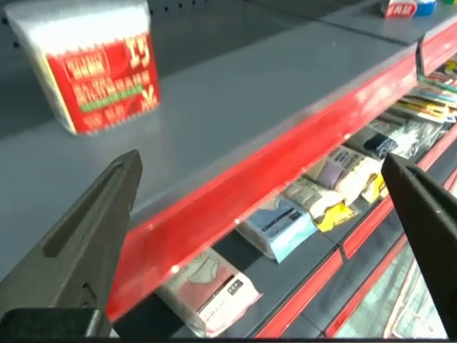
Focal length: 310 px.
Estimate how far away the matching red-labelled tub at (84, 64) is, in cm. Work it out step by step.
True size ~ 8.4 cm
Edges: (36, 71), (154, 55)
Apparent size = sqrt((154 - 36)**2 + (71 - 55)**2) = 119 px
Depth = focal length * true size / apparent size = 310 * 8.4 / 119 = 21.9 cm
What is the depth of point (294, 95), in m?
0.287
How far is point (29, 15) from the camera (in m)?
0.212
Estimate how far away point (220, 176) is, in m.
0.222
